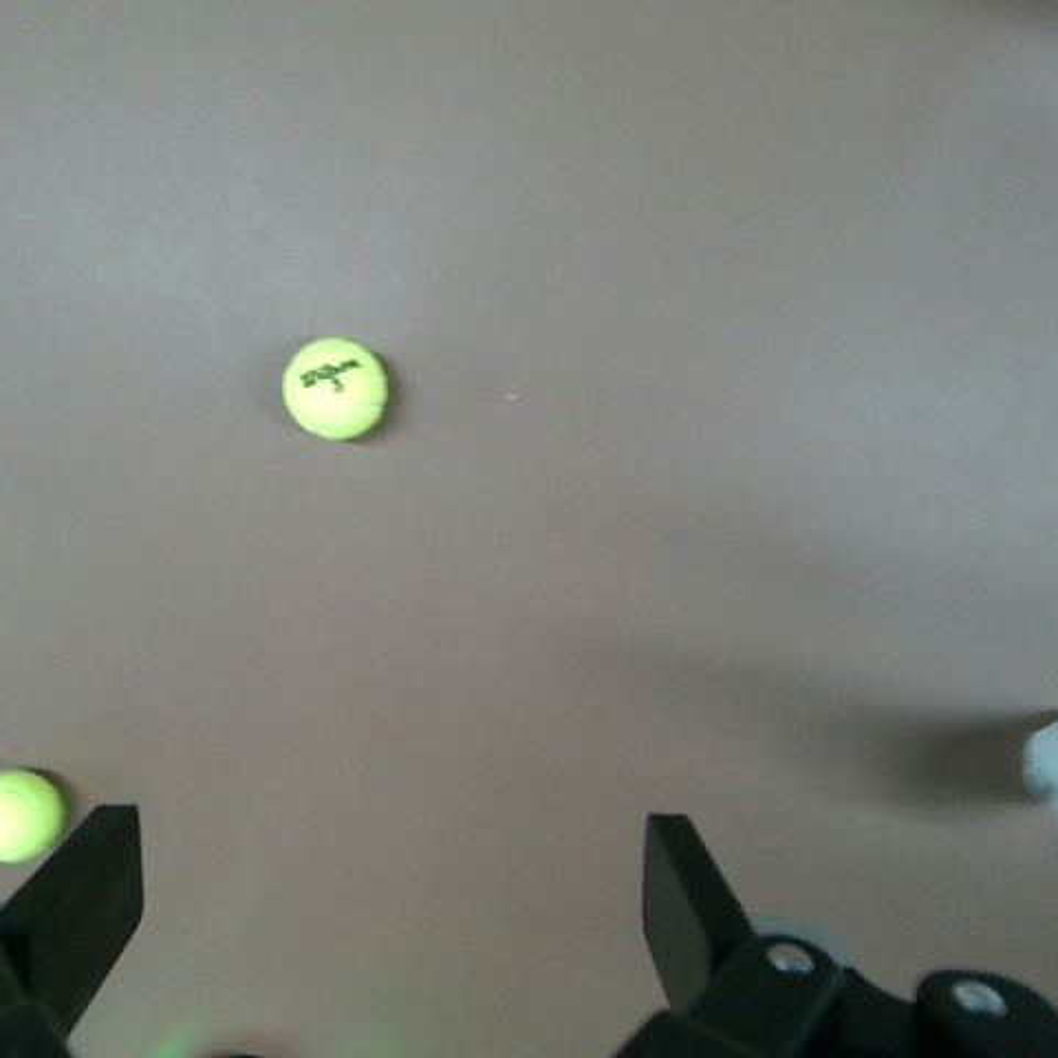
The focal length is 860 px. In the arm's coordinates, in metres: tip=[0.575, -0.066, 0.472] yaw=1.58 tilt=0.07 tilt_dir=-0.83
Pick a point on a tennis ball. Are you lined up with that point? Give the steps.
Tennis ball: at (336, 380)
Where the gripper would land: (469, 533)
Offset right in the image ≈ -0.085 m
Offset up in the image ≈ 0.112 m
Image right, in the arm's axes = (cos(yaw), sin(yaw)) = (cos(1.58), sin(1.58)) = (-0.009, 1.000)
Image up, in the arm's axes = (-sin(yaw), cos(yaw)) = (-1.000, -0.009)
Move = offset right * image right + offset up * image up = -0.085 * (-0.009, 1.000) + 0.112 * (-1.000, -0.009) = (-0.111, -0.086) m
Goal = tip + move = (0.575, -0.066) + (-0.111, -0.086) = (0.464, -0.152) m
Distance to move = sqrt((-0.111)^2 + (-0.086)^2) = 0.140 m
Lined up (within 0.02 m)? 0.140 >= 0.02, so no
